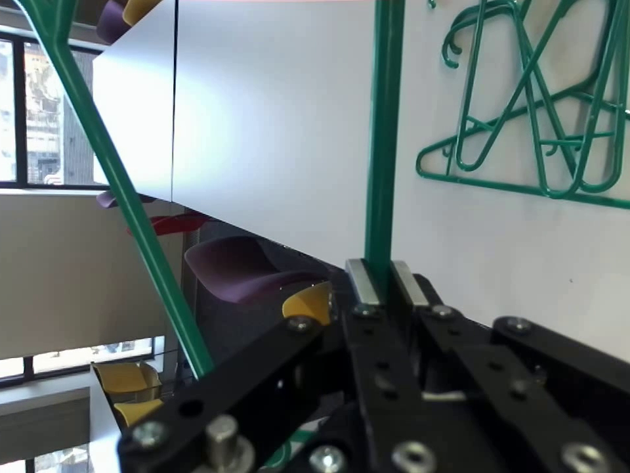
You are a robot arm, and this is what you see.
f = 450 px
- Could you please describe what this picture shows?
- A black gripper is holding a green hanger over a white table where more green hangers lie, with colorful chairs and windows in the background.
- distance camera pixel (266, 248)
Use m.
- 1.66 meters or so.
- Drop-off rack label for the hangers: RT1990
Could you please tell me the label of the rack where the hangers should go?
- The hangers should go to the rack labeled RT1990.
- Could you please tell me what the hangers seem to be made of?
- They seem to be made of plastic.
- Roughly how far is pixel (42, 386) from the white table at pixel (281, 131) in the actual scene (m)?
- That's roughly 3.14 meters.
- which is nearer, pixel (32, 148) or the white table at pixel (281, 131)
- It's the white table at pixel (281, 131).
